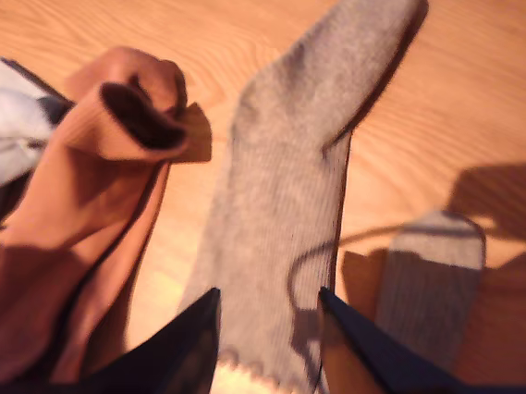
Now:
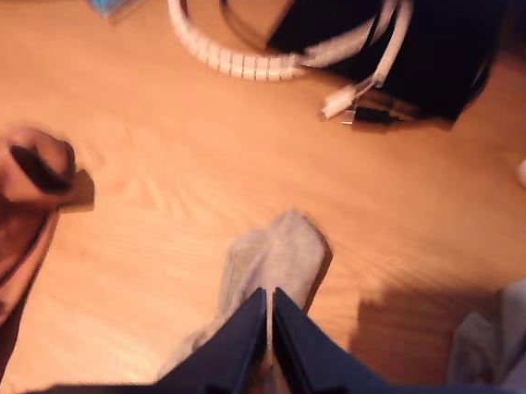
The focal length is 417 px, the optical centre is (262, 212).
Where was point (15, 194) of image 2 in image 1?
[112, 151]
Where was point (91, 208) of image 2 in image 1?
[207, 158]
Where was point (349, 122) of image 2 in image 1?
out of view
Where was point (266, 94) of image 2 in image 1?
out of view
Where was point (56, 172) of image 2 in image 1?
[163, 114]
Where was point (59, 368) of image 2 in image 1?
hidden
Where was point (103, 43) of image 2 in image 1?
out of view
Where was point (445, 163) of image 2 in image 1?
out of view
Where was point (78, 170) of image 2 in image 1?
[189, 104]
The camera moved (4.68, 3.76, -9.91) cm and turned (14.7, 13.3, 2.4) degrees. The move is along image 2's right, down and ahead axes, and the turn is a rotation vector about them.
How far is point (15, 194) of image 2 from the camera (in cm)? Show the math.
Match in image 1: (112, 151)
Lens distortion: small
With the camera's turn undone = (112, 151) rotated by (-14.7, -13.3, -2.4) degrees = (-10, 268)
Parallax in y = 268 - 194 = 74 px
Pixels from centre = 268 - 212 = 56 px
Depth = (focal length * move down - pixels from centre * move ahead) / parallax = (417 * 3.76 - 56 * (-9.91)) / 74 = (1567.92 - (-554.96)) / 74 = 2122.88 / 74 = 28.7 cm
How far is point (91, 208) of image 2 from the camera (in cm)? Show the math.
Match in image 1: (207, 158)
Lens distortion: small
With the camera's turn undone = (207, 158) rotated by (-14.7, -13.3, -2.4) degrees = (103, 271)
Parallax in y = 271 - 208 = 63 px
Pixels from centre = 271 - 212 = 59 px
Depth = (focal length * move down - pixels from centre * move ahead) / parallax = (417 * 3.76 - 59 * (-9.91)) / 63 = (1567.92 - (-584.69)) / 63 = 2152.61 / 63 = 34.2 cm
